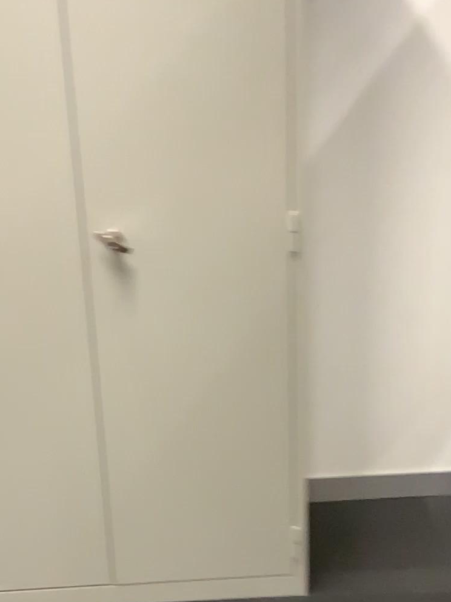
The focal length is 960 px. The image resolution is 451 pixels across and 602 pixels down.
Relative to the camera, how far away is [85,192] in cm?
214

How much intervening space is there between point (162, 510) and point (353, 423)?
2.58 ft

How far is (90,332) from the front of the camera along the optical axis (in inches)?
87.8

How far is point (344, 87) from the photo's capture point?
263 centimetres

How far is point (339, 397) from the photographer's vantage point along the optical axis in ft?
9.47

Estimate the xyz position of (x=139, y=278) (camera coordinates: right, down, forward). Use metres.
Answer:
(-0.20, -0.05, 2.20)

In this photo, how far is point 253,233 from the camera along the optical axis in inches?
86.1

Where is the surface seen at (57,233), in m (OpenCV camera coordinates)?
(-0.37, -0.15, 2.16)

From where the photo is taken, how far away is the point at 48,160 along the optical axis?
2.11 metres

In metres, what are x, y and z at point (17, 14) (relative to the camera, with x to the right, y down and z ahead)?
(-0.43, -0.59, 2.03)

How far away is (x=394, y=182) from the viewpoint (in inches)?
107

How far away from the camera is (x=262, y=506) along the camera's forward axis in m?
2.36

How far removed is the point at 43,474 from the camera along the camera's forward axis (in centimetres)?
232
